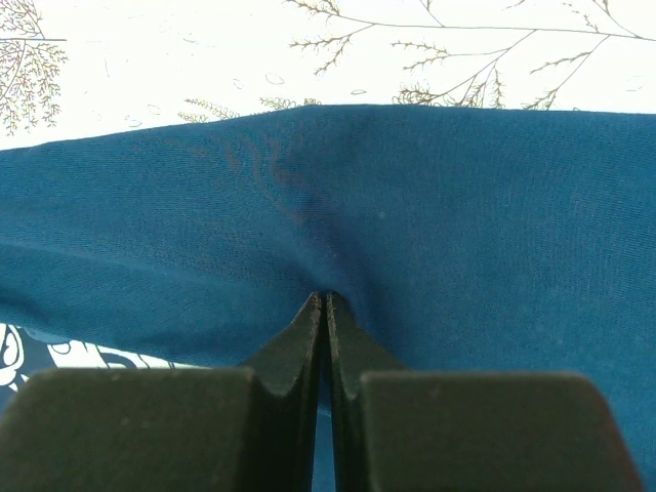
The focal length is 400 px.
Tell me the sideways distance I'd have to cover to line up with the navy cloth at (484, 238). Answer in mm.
right 52 mm

